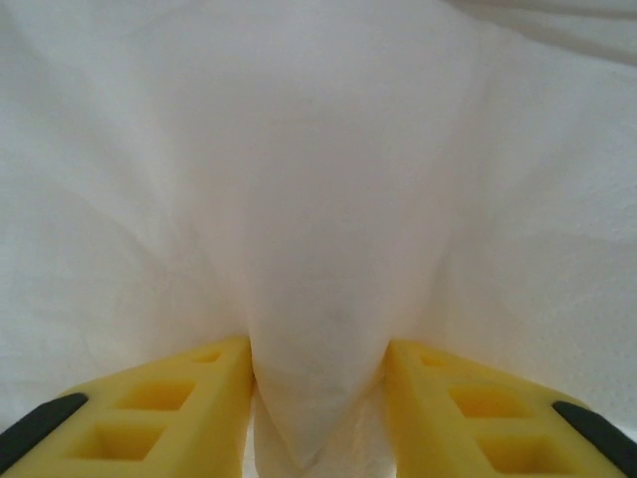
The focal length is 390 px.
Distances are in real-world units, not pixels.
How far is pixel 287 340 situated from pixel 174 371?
5.3cm

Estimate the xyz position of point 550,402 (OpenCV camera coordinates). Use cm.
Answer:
(3.8, 2.7, 6.3)

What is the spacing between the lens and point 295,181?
0.406ft

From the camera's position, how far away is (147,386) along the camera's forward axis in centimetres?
7.0

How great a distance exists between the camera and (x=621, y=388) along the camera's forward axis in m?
0.088

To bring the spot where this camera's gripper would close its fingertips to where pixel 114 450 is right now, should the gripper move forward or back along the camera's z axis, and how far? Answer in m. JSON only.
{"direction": "back", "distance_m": 0.035}

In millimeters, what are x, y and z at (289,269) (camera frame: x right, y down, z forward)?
(-9, 10, 125)

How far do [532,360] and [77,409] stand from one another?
9.3 centimetres

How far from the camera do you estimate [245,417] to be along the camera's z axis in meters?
0.089

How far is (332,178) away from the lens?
0.405 ft

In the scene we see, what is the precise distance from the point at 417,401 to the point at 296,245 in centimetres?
6.8

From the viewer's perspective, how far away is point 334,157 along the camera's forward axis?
0.123 metres

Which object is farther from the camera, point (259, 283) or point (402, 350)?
point (259, 283)

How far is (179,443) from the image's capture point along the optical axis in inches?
2.09

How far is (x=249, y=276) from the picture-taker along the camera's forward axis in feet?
0.414

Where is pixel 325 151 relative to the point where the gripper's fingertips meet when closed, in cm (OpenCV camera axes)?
(0.2, -5.6, 2.7)

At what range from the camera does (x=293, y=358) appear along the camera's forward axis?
0.122 meters

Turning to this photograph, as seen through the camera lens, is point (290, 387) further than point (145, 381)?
Yes

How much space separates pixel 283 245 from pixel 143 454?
7.4 centimetres

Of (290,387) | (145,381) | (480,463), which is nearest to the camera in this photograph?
(480,463)

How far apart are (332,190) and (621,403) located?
9.1cm

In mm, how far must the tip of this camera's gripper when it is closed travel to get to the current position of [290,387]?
33

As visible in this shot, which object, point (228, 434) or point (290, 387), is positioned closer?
point (228, 434)

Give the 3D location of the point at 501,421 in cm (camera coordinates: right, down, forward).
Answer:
(2.8, 2.8, 5.8)

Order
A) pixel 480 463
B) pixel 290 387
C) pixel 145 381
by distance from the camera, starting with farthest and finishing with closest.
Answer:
pixel 290 387
pixel 145 381
pixel 480 463

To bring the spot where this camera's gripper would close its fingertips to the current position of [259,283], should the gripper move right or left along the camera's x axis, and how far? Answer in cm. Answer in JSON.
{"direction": "left", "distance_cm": 2.0}
